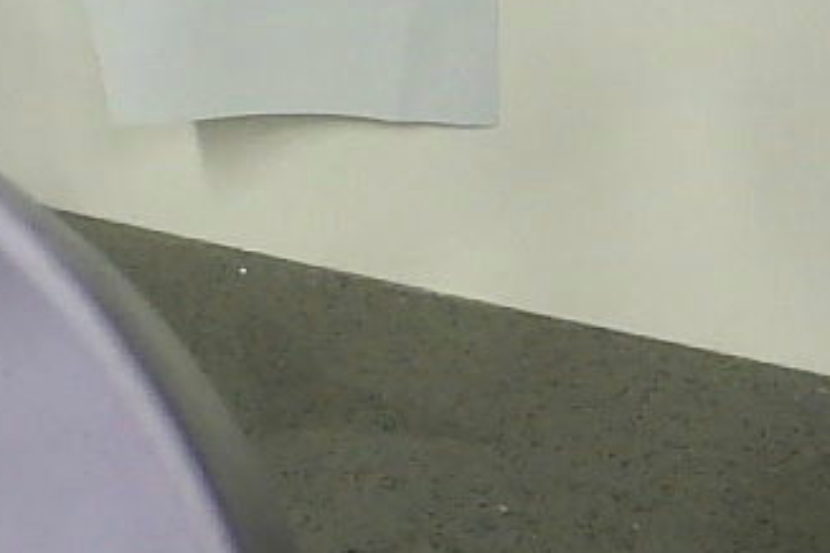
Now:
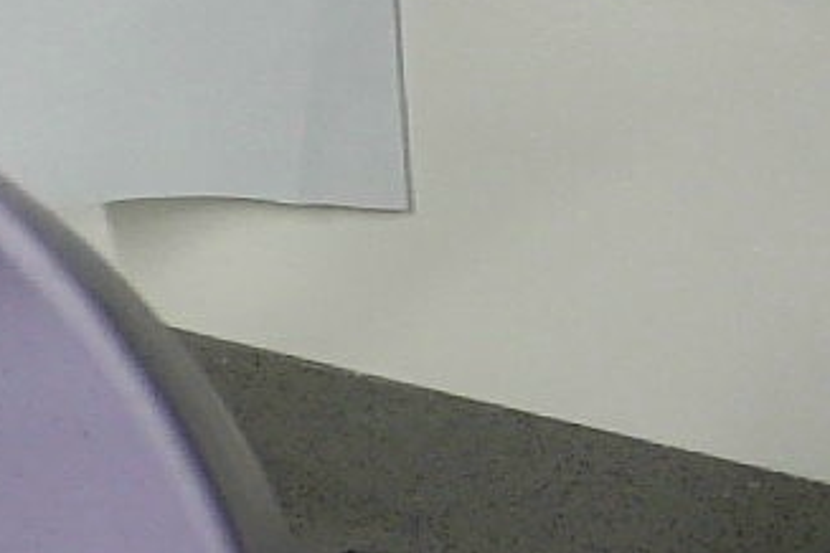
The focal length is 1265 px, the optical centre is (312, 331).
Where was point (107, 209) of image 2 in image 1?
[205, 138]
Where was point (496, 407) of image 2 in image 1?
[573, 323]
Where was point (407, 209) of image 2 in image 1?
[495, 124]
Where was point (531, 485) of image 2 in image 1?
[610, 391]
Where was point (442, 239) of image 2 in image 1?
[530, 159]
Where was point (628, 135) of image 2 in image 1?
[715, 52]
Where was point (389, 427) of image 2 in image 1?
[473, 341]
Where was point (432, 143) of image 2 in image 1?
[525, 65]
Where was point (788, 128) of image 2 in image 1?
out of view
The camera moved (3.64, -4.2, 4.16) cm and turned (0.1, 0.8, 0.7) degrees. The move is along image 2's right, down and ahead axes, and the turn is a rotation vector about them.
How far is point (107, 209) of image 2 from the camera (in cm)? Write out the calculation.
Match in image 1: (205, 138)
Lens distortion: small
Without the rotation = (205, 138) rotated by (-0.1, -0.8, -0.7) degrees = (185, 141)
Parallax in x = 185 - 107 = 78 px
Pixels from centre = 185 - 312 = -127 px
Depth = (focal length · move right - pixels from centre · move ahead) / parallax = (1265 · 3.64 - (-127) · 4.16) / 78 = (4604.6 - (-528.32)) / 78 = 5132.92 / 78 = 65.8 cm
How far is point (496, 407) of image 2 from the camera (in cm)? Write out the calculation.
Match in image 1: (573, 323)
Lens distortion: small
Without the rotation = (573, 323) rotated by (-0.1, -0.8, -0.7) degrees = (555, 322)
Parallax in y = 322 - 407 = -85 px
Pixels from centre = 322 - 331 = -9 px
Depth = (focal length · move down - pixels from centre · move ahead) / parallax = (1265 · (-4.2) - (-9) · 4.16) / (-85) = (-5313 - (-37.44)) / (-85) = -5275.56 / (-85) = 62.1 cm
